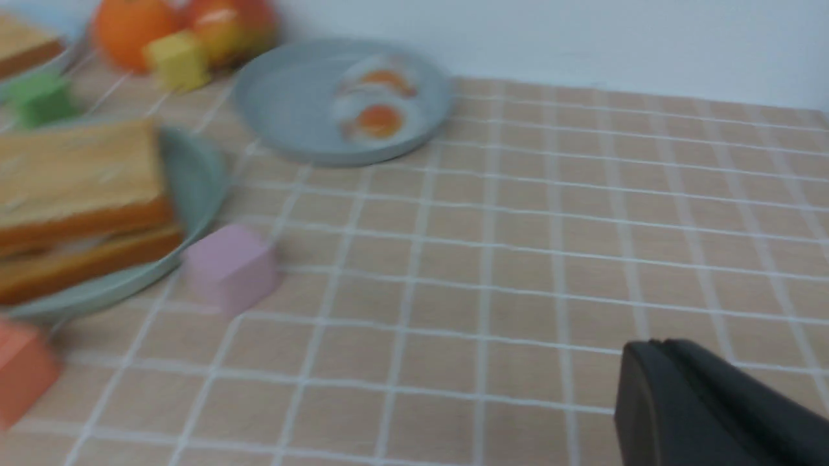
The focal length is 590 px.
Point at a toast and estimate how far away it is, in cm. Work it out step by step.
Pixel: (39, 274)
Opposite edges: (83, 241), (94, 277)
Size in the image = √((94 - 83)² + (277 - 241)²) = 38 px
Physical size ≈ 2.2 cm
Distance = focal length × physical size / size in the image = 590 × 2.2 / 38 = 34.2 cm
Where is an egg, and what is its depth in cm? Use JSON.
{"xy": [378, 118], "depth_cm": 48.6}
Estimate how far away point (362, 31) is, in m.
0.558
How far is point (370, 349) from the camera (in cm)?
33.3
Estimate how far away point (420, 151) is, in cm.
47.8
